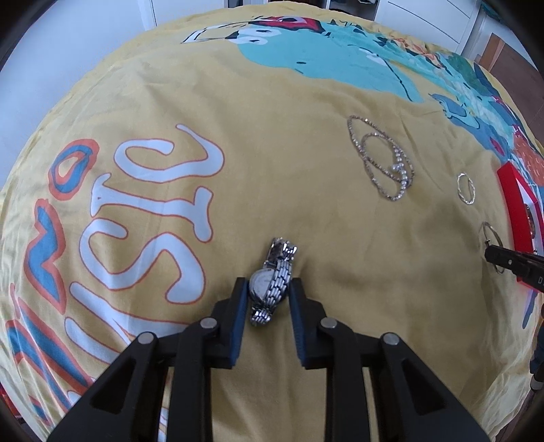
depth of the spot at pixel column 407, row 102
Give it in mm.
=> Roughly 192 mm.
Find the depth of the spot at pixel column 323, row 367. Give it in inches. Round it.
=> Roughly 3 in.
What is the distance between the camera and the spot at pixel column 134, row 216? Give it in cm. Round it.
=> Roughly 13 cm.
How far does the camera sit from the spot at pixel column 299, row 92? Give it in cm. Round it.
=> Roughly 19 cm.
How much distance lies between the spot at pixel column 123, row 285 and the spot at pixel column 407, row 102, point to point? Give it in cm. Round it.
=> Roughly 35 cm.
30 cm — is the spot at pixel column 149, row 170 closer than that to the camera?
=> Yes.
